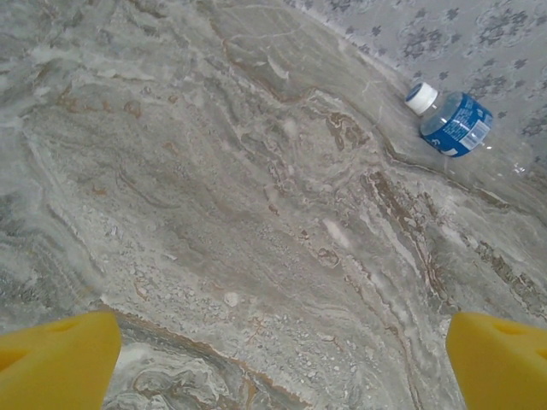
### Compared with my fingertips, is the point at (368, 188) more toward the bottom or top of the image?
top

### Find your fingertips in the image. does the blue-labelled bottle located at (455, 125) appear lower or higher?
higher

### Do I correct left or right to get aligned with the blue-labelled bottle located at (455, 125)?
right

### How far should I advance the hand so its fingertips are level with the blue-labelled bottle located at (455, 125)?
approx. 29.8 centimetres

